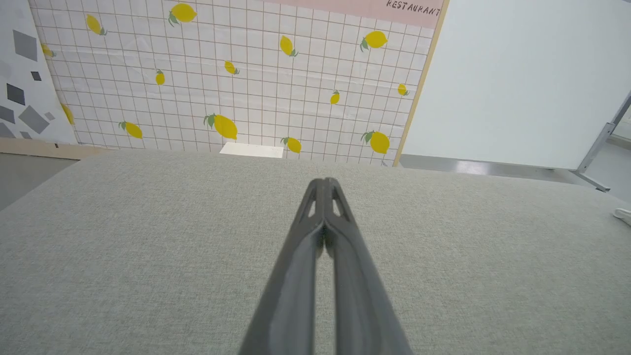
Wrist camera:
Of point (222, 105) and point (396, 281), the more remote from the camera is point (222, 105).
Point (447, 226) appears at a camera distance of 0.307 m.
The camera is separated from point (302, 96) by 0.861 m.
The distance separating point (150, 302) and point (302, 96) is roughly 0.772 m.
